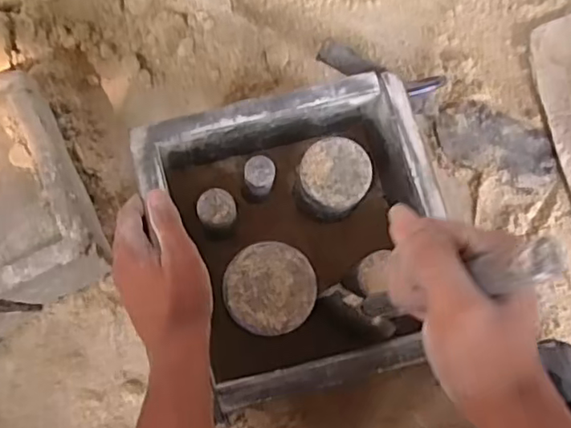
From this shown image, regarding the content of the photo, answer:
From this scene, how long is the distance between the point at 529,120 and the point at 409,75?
131 millimetres

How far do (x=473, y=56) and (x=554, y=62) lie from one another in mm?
82

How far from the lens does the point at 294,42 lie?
2.178 feet

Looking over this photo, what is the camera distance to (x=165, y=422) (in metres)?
0.338

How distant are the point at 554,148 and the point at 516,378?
40.8cm

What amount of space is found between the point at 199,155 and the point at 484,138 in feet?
0.998

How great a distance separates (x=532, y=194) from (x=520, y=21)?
0.630ft

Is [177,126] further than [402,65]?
No

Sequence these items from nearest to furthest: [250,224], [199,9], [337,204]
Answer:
1. [337,204]
2. [250,224]
3. [199,9]

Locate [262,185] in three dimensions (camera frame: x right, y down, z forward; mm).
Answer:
(-20, -23, 503)

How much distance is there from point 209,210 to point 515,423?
0.906 feet

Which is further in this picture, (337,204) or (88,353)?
(88,353)

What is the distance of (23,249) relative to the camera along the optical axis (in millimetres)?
514

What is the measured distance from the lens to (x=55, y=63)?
62.0cm

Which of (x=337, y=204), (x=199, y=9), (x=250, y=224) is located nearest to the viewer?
(x=337, y=204)

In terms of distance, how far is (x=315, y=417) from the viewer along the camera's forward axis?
582mm

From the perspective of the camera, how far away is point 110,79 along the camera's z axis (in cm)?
63.9

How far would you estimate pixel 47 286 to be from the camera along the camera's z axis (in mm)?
519

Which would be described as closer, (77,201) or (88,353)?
(77,201)

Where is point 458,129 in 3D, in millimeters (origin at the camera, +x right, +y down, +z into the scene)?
(178, -87, 649)

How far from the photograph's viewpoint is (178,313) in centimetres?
41.2

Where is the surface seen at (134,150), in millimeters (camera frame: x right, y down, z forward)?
(-127, -53, 498)

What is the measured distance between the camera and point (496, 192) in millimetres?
635
